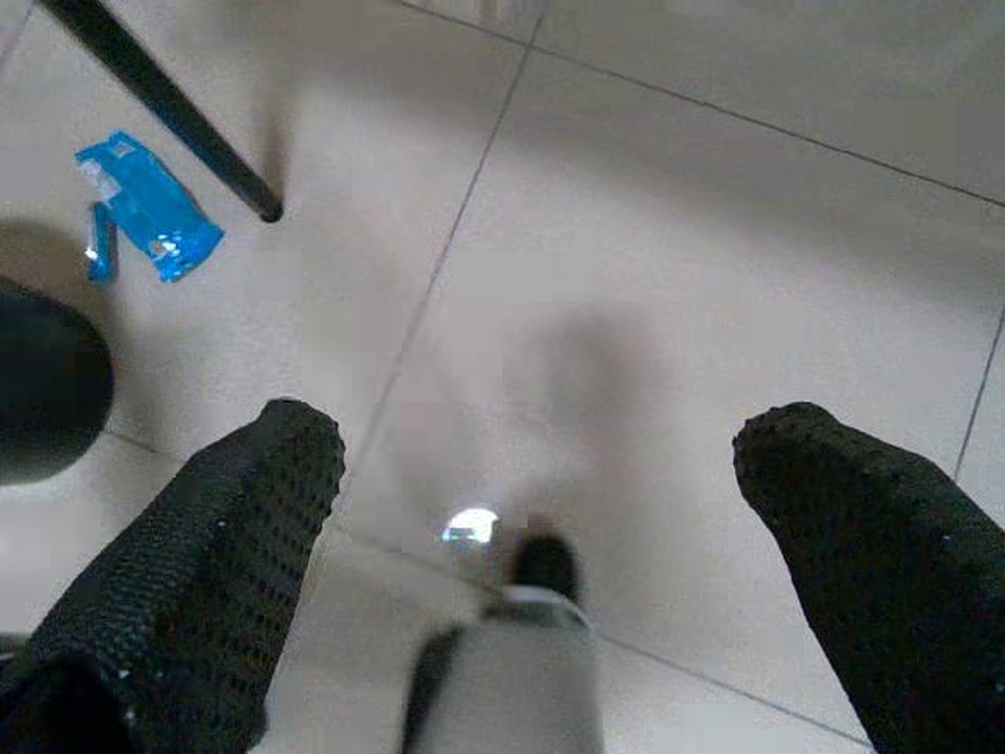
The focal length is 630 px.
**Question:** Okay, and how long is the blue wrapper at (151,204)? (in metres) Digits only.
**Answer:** 0.154

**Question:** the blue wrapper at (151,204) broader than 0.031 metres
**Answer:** yes

